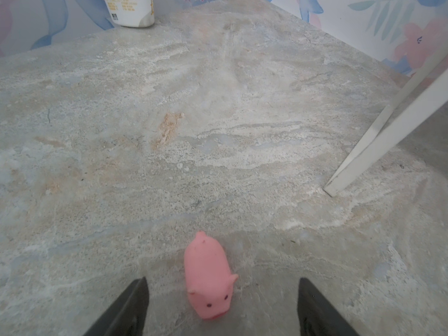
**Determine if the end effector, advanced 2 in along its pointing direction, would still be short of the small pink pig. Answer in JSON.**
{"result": false}

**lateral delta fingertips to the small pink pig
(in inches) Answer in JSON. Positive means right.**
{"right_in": -0.3}

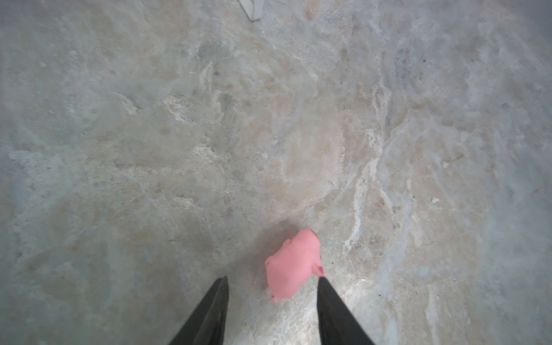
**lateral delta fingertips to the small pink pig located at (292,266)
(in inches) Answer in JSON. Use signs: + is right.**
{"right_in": 0.5}

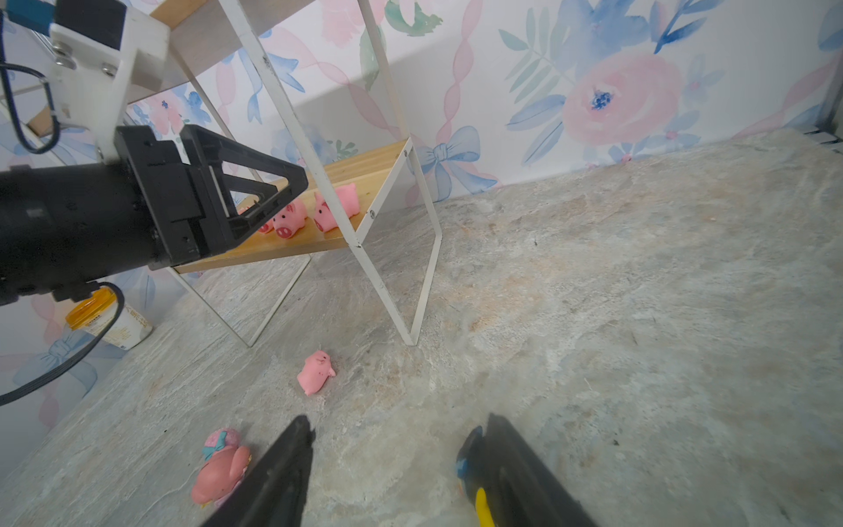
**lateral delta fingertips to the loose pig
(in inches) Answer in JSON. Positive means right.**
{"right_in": -4.2}

